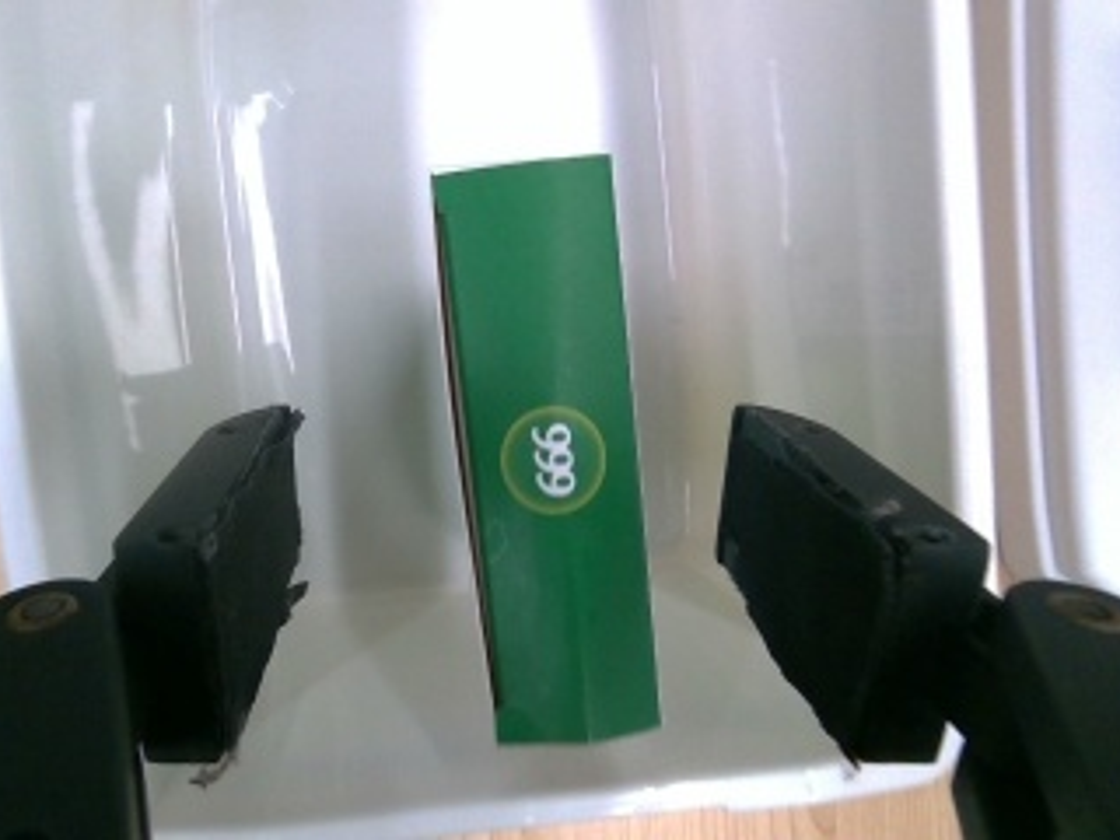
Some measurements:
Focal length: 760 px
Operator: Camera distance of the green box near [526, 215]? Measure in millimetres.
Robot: 115 mm from the camera.
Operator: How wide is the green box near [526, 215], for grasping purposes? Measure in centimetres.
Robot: About 2.6 cm across.
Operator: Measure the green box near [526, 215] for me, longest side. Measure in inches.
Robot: Maybe 3.5 in.
